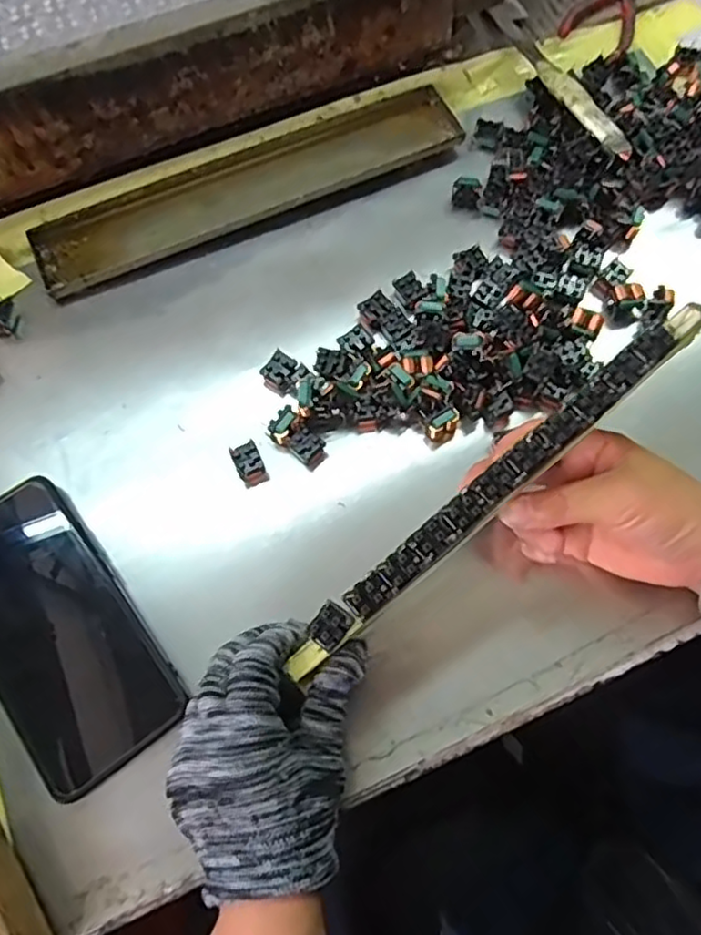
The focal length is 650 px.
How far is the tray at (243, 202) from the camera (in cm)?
44.7
